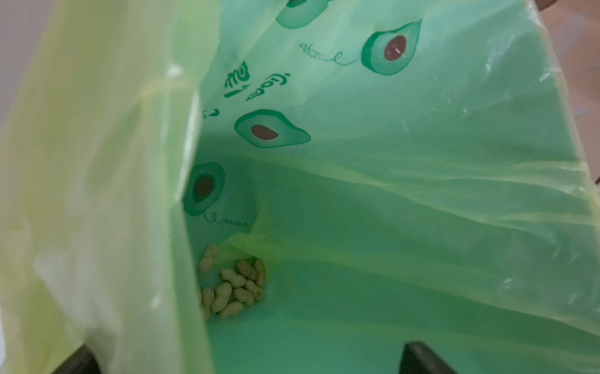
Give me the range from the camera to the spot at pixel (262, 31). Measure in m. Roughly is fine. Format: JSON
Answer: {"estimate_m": 0.14}
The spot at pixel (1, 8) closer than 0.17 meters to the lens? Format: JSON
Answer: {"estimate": false}
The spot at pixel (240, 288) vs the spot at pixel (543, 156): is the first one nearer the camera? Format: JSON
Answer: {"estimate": false}
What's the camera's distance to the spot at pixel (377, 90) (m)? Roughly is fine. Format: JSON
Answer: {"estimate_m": 0.20}
